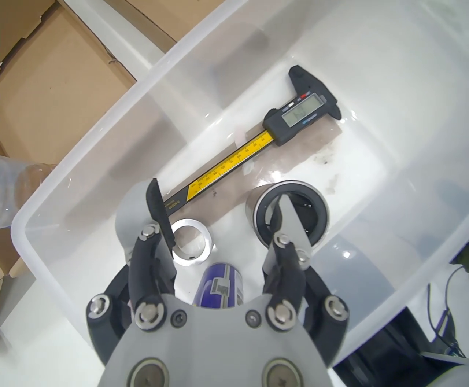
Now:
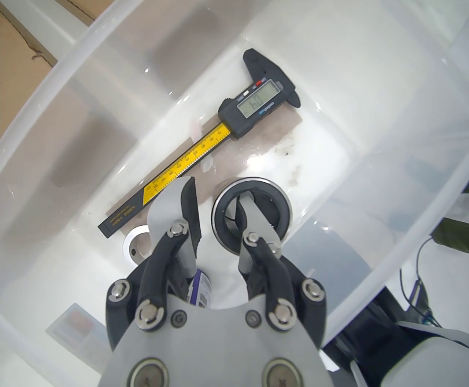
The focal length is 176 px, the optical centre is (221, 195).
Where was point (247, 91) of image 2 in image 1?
[292, 103]
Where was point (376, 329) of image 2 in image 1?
[398, 359]
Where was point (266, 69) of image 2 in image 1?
[310, 84]
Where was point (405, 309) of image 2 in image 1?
[430, 340]
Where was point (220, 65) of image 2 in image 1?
[266, 79]
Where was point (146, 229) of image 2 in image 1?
[189, 223]
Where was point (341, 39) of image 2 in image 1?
[381, 59]
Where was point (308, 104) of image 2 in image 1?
[348, 118]
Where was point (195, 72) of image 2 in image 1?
[244, 84]
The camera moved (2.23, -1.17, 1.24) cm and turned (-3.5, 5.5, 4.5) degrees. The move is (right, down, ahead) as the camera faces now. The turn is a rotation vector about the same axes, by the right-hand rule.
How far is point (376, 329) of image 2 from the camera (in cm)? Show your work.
Same point in image 1: (398, 359)
Lens distortion: too large to triangulate
Estimated depth ≈ 50.6 cm
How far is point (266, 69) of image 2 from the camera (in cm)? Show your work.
Same point in image 1: (310, 84)
Lens distortion: too large to triangulate
Estimated depth ≈ 16.0 cm
